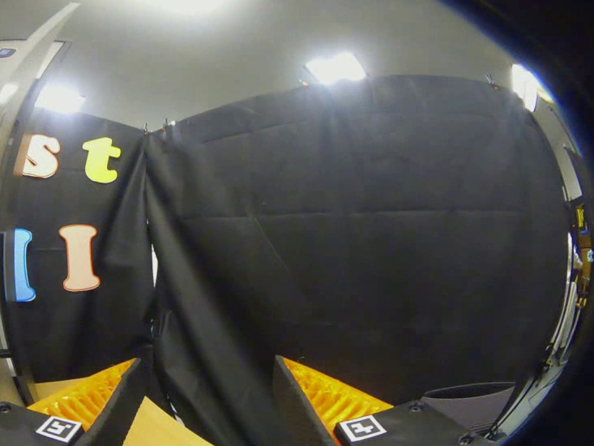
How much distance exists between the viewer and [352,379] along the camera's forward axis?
65.7 cm

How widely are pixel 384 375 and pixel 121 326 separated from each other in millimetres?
1067

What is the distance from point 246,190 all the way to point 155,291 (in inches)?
26.36

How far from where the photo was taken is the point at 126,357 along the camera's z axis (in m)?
0.822

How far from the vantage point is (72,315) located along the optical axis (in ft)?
2.194

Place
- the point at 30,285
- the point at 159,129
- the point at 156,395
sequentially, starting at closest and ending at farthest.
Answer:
the point at 30,285 < the point at 156,395 < the point at 159,129

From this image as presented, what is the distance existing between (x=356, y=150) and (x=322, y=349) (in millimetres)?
694

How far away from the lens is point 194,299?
889mm

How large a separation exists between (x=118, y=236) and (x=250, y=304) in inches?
27.67

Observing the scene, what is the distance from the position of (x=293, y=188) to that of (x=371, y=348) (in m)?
0.596

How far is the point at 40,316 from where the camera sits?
539 mm

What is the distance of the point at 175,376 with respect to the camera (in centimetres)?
82.3

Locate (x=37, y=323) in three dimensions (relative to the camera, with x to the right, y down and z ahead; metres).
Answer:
(-0.916, 0.402, 0.516)

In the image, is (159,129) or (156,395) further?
(159,129)

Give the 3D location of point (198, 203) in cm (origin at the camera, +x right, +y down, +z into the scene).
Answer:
(-37.7, -9.3, 95.3)

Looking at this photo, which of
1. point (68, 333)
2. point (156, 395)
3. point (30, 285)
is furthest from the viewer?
point (156, 395)

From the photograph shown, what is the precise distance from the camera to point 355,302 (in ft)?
2.285

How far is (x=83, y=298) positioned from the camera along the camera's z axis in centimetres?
73.4

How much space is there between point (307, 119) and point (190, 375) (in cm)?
124.0

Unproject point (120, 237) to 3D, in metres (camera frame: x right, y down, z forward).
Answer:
(-0.774, 0.055, 0.956)

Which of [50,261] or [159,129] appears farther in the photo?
[159,129]

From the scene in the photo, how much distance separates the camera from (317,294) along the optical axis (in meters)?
0.736

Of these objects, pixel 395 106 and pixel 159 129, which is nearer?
pixel 395 106
